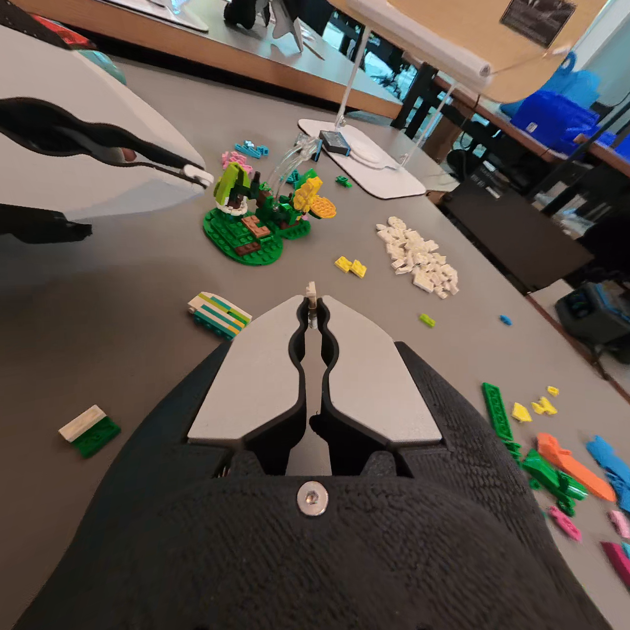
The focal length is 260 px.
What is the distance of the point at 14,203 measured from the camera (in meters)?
0.102

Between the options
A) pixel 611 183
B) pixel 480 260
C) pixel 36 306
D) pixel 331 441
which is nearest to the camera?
pixel 331 441

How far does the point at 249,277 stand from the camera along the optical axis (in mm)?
227

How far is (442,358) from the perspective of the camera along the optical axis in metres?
0.253

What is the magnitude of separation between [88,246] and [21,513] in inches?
6.28

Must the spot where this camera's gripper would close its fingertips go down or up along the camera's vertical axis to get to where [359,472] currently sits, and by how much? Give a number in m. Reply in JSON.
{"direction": "down", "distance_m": 0.107}

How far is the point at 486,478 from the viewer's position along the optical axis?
56 mm

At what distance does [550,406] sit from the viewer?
0.260 metres

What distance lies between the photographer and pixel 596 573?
0.183 m

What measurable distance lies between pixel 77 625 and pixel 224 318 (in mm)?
157

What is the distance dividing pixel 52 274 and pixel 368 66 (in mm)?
5461

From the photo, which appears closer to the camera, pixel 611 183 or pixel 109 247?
pixel 109 247

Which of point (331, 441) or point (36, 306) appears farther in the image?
point (36, 306)

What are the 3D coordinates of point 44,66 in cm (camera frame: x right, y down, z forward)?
(-10.0, -9.2, 9.8)

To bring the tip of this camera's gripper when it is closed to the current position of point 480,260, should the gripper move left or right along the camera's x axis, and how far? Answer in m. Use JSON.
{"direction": "right", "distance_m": 0.253}

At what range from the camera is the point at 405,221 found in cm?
39.4

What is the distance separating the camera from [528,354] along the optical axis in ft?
1.003

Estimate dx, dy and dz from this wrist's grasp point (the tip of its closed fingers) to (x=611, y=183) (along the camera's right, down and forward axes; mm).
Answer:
(1269, -552, 985)

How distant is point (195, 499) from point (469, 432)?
0.063 meters

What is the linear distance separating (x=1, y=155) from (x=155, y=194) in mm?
50

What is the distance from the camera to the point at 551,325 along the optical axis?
36.6cm

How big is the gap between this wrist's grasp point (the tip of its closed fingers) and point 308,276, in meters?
0.112

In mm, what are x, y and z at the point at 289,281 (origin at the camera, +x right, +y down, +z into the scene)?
(-23, -31, 241)

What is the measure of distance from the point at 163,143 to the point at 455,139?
123.02 inches

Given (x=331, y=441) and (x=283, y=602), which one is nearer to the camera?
(x=283, y=602)

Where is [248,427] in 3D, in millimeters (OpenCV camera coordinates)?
(-17, 28, 67)

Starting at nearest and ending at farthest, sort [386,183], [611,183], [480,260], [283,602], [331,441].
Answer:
[283,602]
[331,441]
[480,260]
[386,183]
[611,183]
